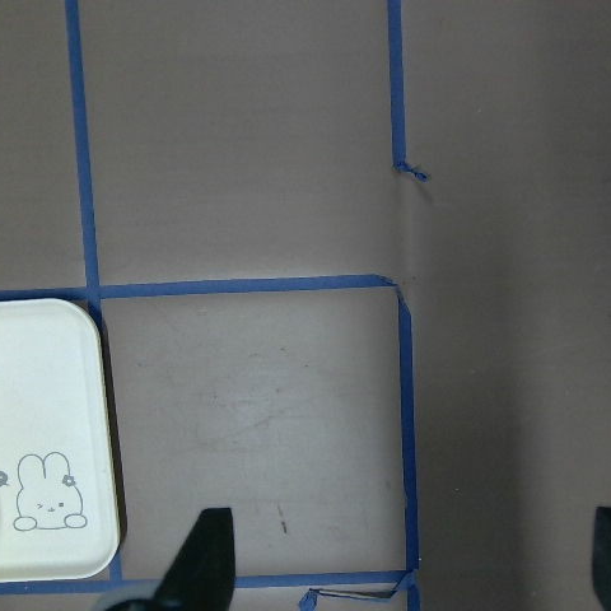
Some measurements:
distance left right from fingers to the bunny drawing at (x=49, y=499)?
Should be 27.3 cm to the left.
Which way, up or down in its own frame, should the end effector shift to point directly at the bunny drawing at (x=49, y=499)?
You'd move down.
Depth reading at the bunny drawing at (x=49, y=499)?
Estimated at 46.9 cm.
